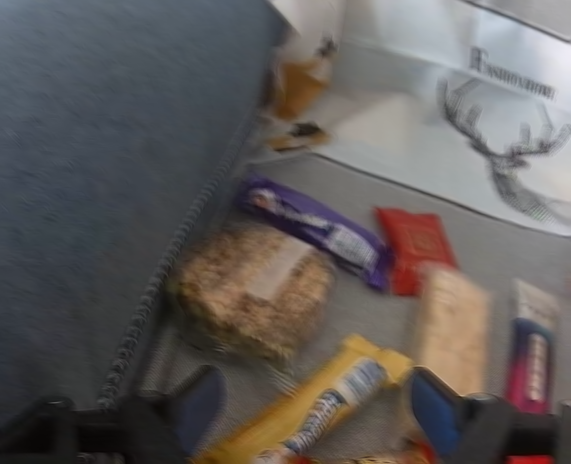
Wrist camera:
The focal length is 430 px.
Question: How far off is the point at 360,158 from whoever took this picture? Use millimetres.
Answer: About 371 mm.

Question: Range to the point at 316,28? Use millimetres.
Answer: About 357 mm.

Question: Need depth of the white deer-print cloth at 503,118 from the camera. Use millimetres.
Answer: About 461 mm.

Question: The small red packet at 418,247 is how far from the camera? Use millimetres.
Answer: About 280 mm.

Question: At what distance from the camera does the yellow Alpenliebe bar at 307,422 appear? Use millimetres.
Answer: About 166 mm.

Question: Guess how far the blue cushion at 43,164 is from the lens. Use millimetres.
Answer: About 103 mm.

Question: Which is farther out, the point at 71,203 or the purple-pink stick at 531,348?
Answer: The purple-pink stick at 531,348.

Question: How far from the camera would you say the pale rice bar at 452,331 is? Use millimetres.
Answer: About 211 mm.

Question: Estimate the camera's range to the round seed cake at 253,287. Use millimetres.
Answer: About 214 mm.

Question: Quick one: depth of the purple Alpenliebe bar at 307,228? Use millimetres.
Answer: About 271 mm.

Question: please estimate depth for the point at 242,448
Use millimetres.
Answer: About 158 mm.

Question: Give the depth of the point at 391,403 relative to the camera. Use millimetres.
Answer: About 200 mm.

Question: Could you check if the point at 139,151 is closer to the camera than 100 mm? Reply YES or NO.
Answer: NO.

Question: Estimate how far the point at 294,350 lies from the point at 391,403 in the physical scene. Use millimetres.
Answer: About 57 mm.

